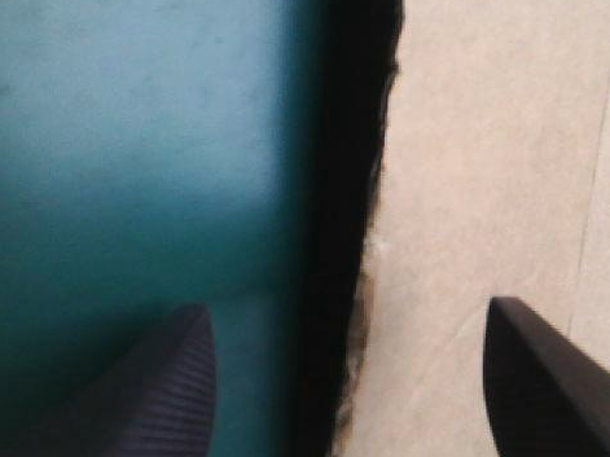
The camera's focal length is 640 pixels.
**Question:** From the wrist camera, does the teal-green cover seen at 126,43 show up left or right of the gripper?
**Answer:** left

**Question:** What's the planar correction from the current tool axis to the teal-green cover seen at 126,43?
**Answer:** 3.7 cm to the left, then 5.6 cm up

